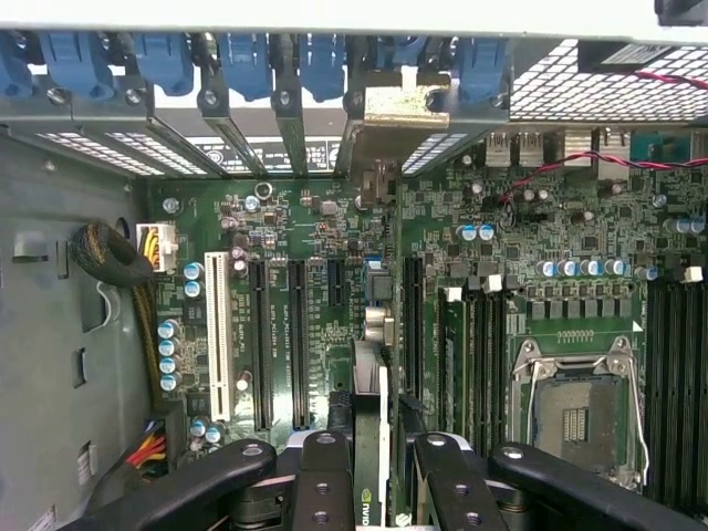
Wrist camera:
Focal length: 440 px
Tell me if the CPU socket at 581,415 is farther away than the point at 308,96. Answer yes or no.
yes
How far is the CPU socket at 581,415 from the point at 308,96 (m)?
0.234m
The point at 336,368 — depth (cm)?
23.7cm
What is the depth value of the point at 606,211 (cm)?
24.5cm
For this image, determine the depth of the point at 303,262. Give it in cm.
23.1cm
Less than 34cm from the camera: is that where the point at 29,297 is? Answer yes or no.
yes
